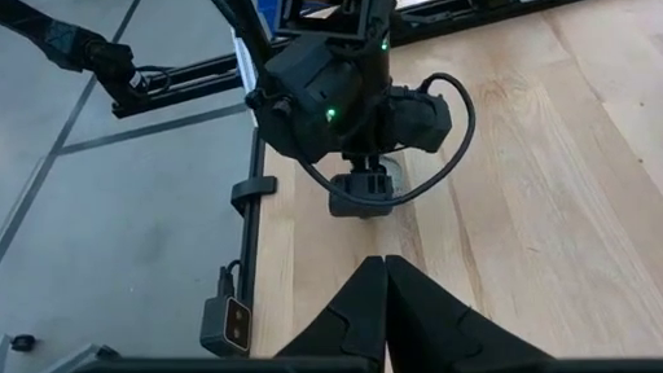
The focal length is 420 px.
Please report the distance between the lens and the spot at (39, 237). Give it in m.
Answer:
~1.888 m
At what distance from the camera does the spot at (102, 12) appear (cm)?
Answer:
~327.0 cm
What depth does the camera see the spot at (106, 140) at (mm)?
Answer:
~2237 mm
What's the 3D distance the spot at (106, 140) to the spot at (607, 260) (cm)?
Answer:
~237.7 cm
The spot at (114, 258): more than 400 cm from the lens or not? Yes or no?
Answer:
no
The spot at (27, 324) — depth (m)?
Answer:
~1.587 m
